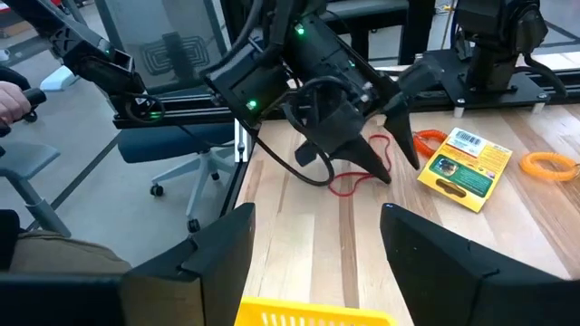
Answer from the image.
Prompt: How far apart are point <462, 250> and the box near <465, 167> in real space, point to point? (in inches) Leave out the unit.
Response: 12.5

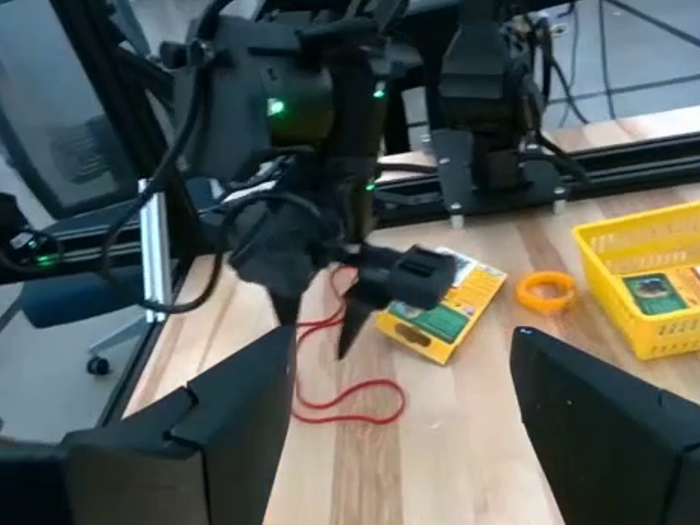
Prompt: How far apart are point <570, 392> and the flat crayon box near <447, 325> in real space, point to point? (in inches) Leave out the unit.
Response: 12.9

